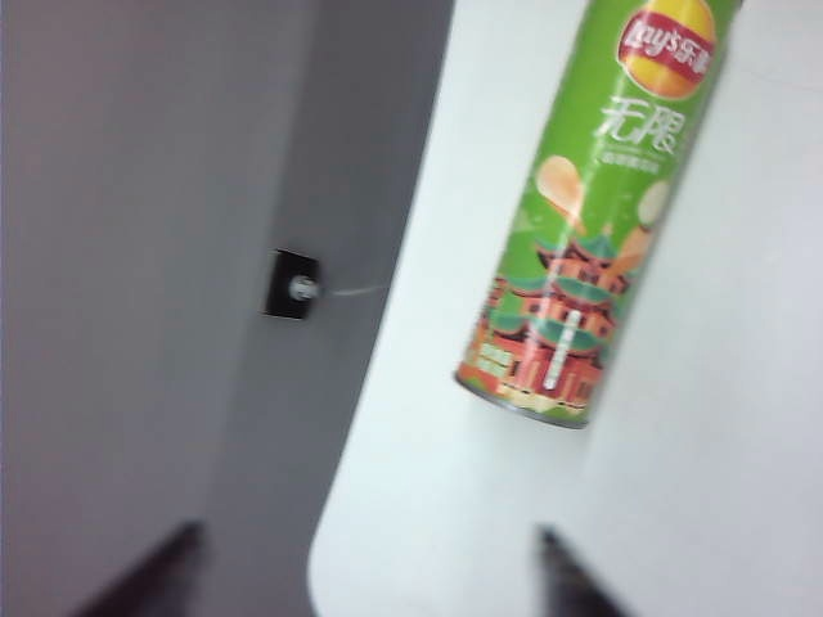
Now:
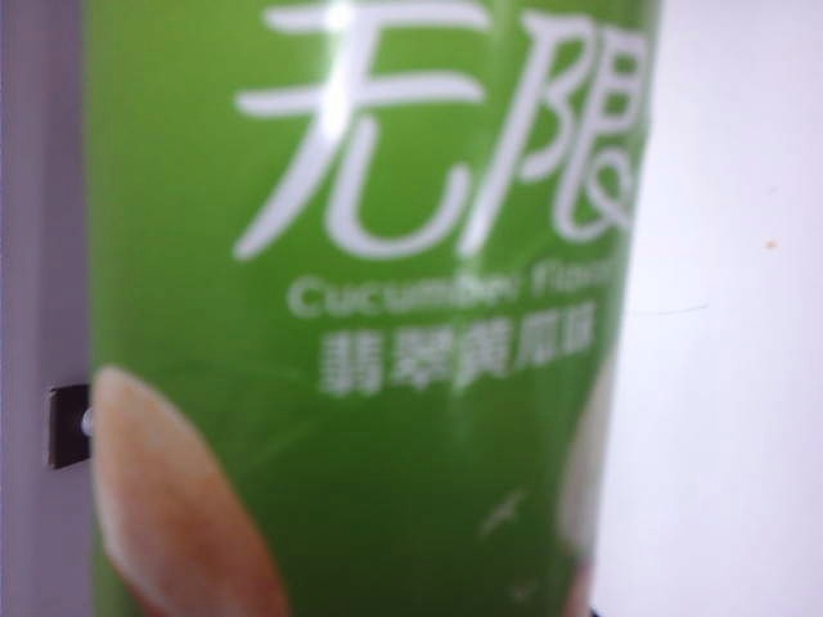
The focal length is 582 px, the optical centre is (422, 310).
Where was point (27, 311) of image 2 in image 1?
[271, 180]
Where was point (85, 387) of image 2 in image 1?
[299, 259]
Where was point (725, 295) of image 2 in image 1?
out of view
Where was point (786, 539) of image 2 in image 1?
out of view
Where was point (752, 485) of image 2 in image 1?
out of view
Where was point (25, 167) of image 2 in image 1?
[290, 62]
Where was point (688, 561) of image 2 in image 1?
out of view
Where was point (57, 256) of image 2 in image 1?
[299, 143]
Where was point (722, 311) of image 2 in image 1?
out of view
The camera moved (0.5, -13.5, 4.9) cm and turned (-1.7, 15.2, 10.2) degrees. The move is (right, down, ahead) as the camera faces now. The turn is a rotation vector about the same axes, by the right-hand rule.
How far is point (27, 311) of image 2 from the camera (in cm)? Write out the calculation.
Match in image 1: (271, 180)
Lens distortion: small
Corrected for the turn = (271, 180) rotated by (1.7, -15.2, -10.2) degrees = (62, 192)
Parallax in y = 192 - 311 = -119 px
Pixels from centre = 192 - 310 = -118 px
Depth = (focal length * move down - pixels from centre * move ahead) / parallax = (582 * (-13.5) - (-118) * 4.9) / (-119) = (-7857 - (-578.2)) / (-119) = -7278.8 / (-119) = 61.2 cm
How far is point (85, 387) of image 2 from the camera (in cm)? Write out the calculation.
Match in image 1: (299, 259)
Lens distortion: small
Corrected for the turn = (299, 259) rotated by (1.7, -15.2, -10.2) degrees = (114, 275)
Parallax in y = 275 - 387 = -112 px
Pixels from centre = 275 - 310 = -35 px
Depth = (focal length * move down - pixels from centre * move ahead) / parallax = (582 * (-13.5) - (-35) * 4.9) / (-112) = (-7857 - (-171.5)) / (-112) = -7685.5 / (-112) = 68.6 cm
